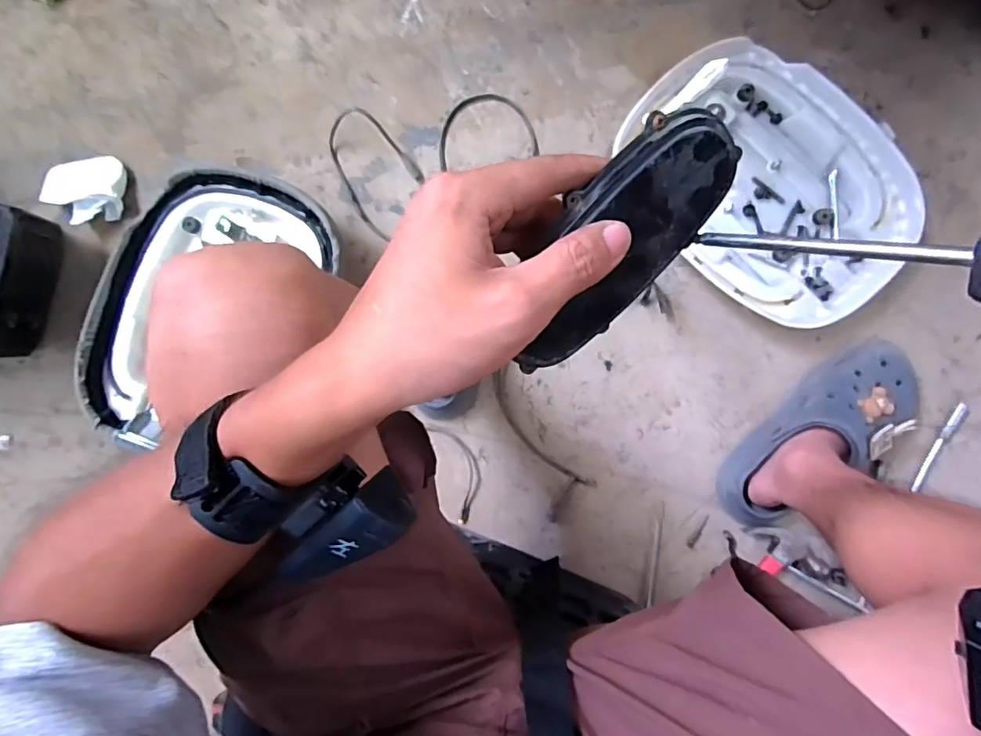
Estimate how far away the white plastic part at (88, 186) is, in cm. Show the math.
Opposite edges: (40, 191), (126, 190)
Actual size: about 11.9 cm
Apparent size = sqrt((126 - 40)^2 + (191 - 190)^2) = 86 px
Focal length: about 530 px
Depth = focal length * actual size / apparent size = 530 * 11.9 / 86 = 73.3 cm
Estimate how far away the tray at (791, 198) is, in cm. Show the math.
Opposite edges: (653, 84), (890, 281)
Actual size: about 38.7 cm
Apparent size = sqrt((890 - 653)^2 + (281 - 84)^2) = 308 px
Depth = focal length * actual size / apparent size = 530 * 38.7 / 308 = 66.6 cm
